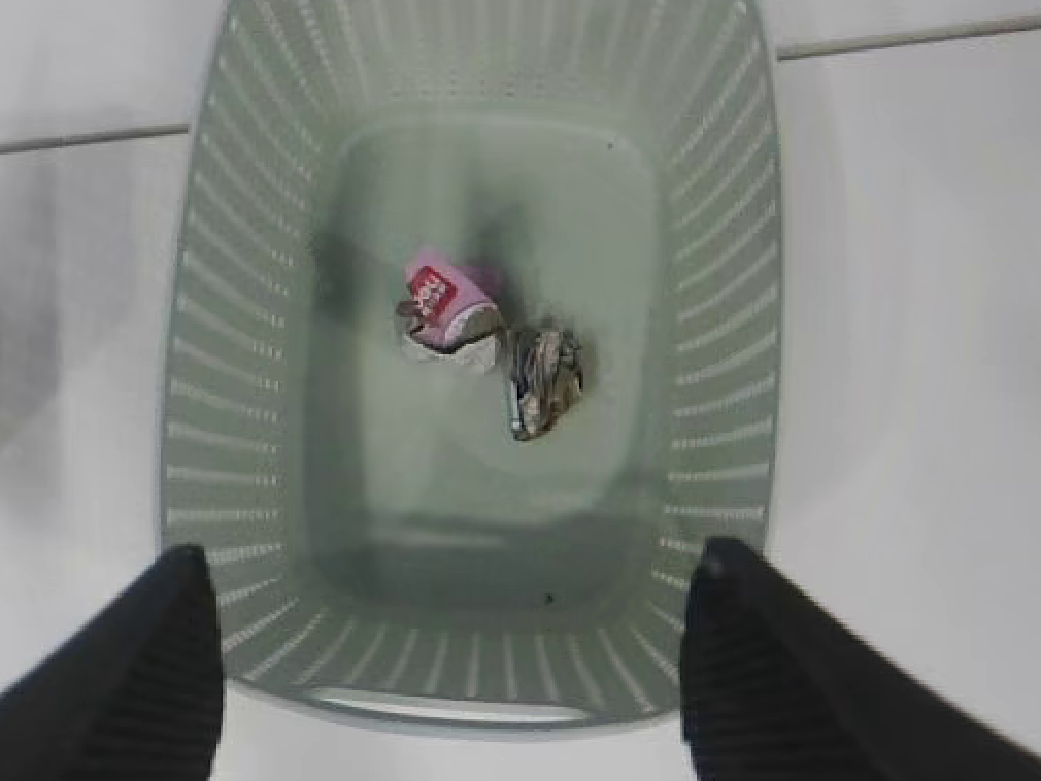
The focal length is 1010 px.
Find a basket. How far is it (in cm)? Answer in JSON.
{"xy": [545, 110], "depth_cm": 35.5}
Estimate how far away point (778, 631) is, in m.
0.093
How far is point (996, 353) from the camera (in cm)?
33.5
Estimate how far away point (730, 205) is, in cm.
29.8
